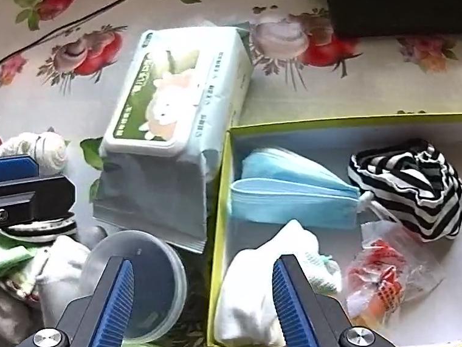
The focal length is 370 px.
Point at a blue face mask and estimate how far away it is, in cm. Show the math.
Location: (279, 184)
Endpoints: (234, 181), (359, 194)
Apparent span = sqrt((359 - 234)^2 + (194 - 181)^2) = 126 px
Physical span: about 8.2 cm
Depth = focal length * physical span / apparent span = 370 * 8.2 / 126 = 24.1 cm
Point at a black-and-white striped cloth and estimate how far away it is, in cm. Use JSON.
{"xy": [411, 179], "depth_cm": 20.9}
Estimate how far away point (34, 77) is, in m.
0.427
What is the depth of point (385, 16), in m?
0.295
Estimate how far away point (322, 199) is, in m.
0.227
